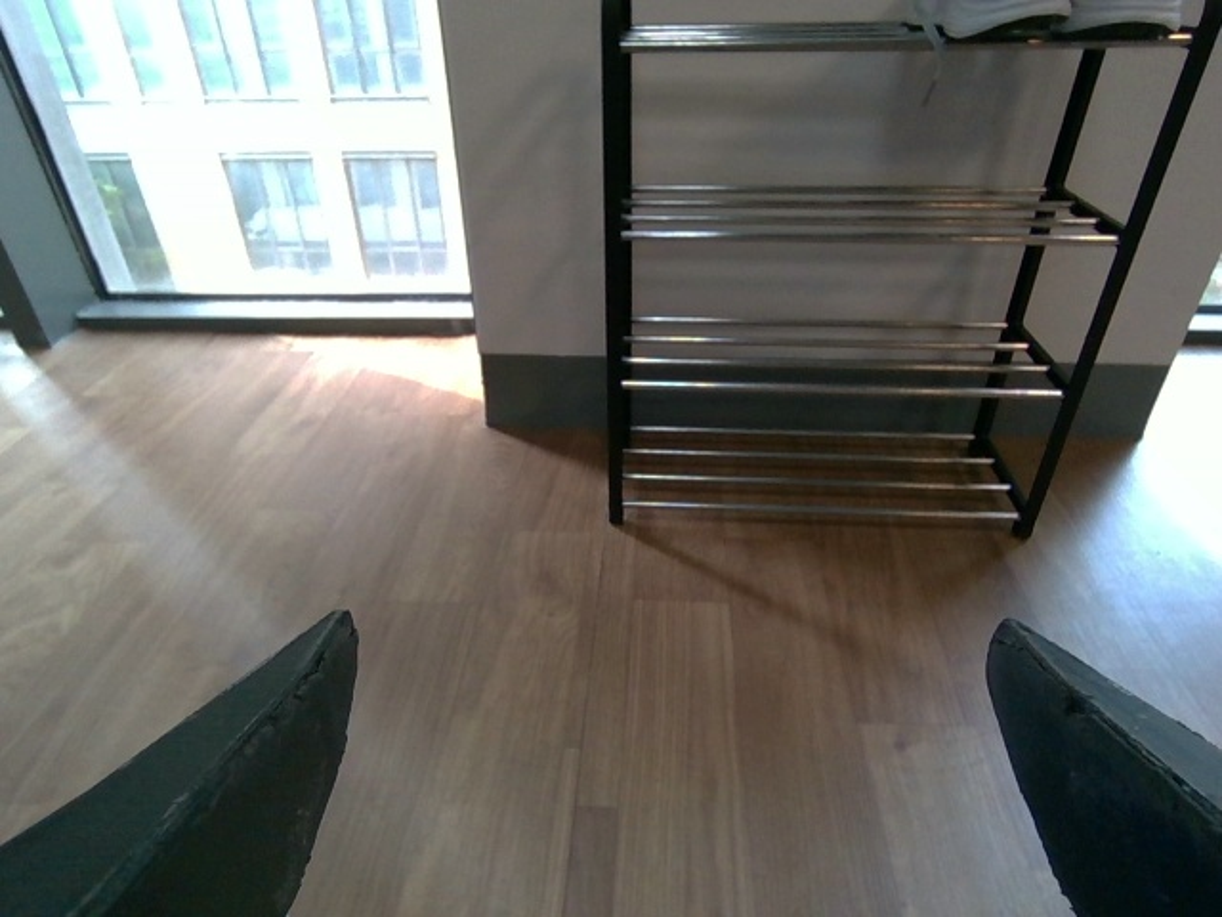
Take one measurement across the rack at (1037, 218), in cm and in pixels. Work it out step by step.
Actual size ≈ 51.2 cm
Edges: (606, 268), (1129, 268)
Size in pixels = 1129 - 606 = 523 px
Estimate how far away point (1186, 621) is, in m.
0.78
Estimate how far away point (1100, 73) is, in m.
0.85
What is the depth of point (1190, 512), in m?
0.94
